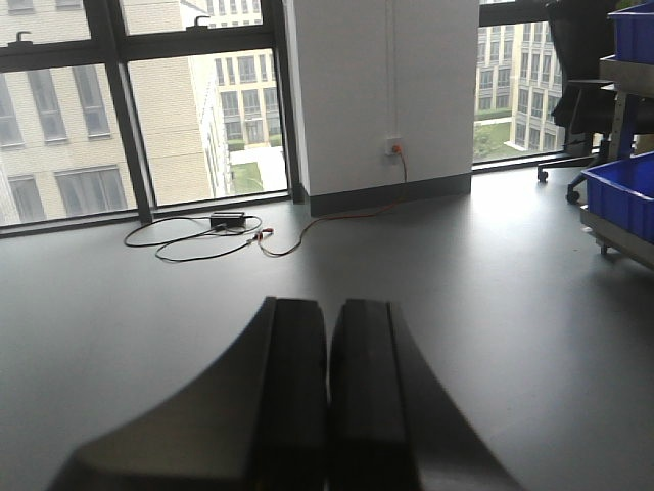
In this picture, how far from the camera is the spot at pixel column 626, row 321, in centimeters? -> 154.7 cm
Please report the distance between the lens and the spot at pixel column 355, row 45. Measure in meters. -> 2.323 m
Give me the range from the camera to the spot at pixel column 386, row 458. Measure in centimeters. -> 7.4 cm
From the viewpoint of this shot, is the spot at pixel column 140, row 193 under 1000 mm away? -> no
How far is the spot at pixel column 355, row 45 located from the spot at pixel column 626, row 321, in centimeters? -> 155.3 cm
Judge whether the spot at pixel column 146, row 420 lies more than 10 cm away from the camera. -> no
